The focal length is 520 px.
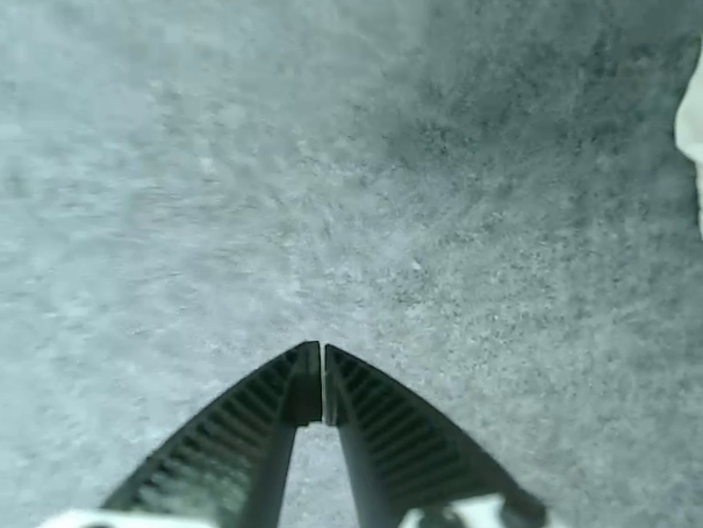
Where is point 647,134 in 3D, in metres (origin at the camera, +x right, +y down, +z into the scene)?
(0.100, -0.044, 0.178)

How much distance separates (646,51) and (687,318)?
9.4cm

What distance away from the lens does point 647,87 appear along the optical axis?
0.174 metres

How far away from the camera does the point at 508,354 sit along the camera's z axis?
0.204m

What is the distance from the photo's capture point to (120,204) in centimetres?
21.3

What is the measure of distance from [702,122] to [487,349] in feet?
0.349

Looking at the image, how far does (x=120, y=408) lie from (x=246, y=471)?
0.177 meters

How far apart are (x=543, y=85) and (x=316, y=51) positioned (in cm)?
7.9

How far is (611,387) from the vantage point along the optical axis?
0.202 meters

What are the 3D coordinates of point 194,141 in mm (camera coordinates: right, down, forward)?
(-60, -47, 201)

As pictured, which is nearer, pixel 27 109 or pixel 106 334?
pixel 27 109

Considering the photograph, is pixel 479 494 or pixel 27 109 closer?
pixel 479 494

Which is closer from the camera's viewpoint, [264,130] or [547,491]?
[264,130]

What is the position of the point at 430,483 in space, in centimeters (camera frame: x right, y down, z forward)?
(1.3, 3.5, 8.4)

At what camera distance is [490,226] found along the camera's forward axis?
0.193m

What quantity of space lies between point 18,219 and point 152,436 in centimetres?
11.1

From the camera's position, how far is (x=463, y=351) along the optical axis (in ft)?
0.680

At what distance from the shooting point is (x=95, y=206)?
214mm

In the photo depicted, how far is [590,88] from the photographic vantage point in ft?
0.579

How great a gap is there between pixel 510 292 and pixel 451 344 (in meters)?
0.031

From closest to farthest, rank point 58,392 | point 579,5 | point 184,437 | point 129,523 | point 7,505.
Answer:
1. point 129,523
2. point 184,437
3. point 579,5
4. point 58,392
5. point 7,505

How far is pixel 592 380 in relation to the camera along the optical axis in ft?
0.667

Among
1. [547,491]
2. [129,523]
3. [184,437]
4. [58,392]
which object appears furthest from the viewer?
[58,392]
